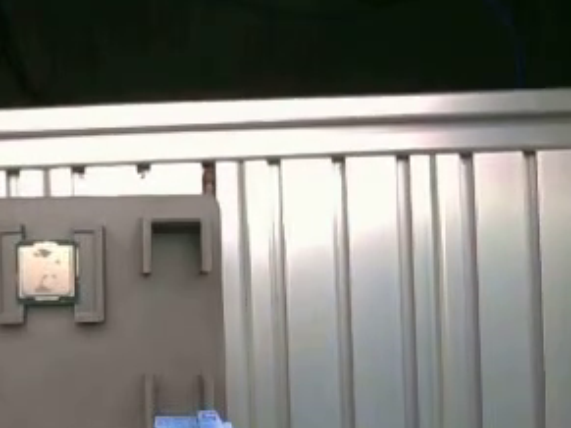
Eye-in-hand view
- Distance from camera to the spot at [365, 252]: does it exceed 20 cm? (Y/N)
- Y
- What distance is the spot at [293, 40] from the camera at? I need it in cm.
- That's 137 cm.
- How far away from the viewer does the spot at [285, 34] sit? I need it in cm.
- 137 cm.
